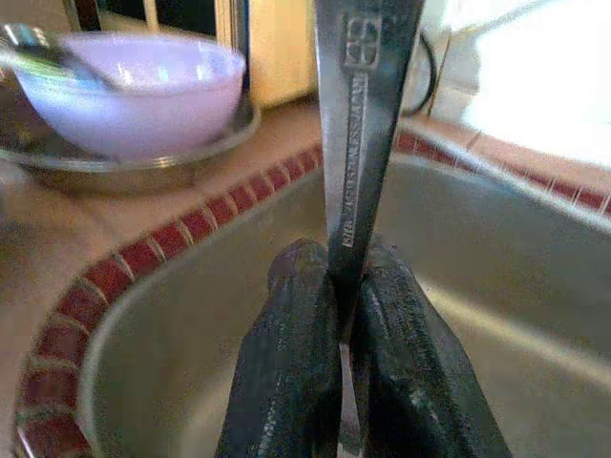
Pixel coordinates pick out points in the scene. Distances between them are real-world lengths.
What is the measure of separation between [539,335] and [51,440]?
373mm

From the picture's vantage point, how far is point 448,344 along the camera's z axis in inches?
2.40

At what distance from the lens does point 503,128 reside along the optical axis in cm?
37.3

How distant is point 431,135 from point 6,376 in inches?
13.22

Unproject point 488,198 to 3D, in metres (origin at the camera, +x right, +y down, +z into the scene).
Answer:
(0.154, -0.021, 0.319)

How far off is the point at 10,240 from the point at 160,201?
0.077m

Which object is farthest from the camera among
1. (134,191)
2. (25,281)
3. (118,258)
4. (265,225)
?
(265,225)

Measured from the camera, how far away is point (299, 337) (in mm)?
62

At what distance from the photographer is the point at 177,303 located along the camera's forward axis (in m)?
0.219

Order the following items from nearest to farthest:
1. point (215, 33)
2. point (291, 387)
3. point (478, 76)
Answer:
point (291, 387), point (215, 33), point (478, 76)

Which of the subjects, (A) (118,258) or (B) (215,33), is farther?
(B) (215,33)

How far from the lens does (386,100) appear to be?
0.058m

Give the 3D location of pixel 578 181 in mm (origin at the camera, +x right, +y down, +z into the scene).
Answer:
(227, -35, 315)

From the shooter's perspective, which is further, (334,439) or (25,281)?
(25,281)

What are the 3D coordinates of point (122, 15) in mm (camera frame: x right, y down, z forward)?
(-172, -197, 360)

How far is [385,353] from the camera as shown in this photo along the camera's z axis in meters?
0.061

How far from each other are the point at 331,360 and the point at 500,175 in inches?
11.89

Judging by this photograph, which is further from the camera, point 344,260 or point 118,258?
point 118,258

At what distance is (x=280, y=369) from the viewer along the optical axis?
57mm

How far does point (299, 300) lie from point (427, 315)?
0.022 metres

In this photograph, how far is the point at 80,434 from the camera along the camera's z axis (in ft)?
0.420

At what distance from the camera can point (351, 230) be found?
6.9cm

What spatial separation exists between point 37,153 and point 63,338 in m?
0.152
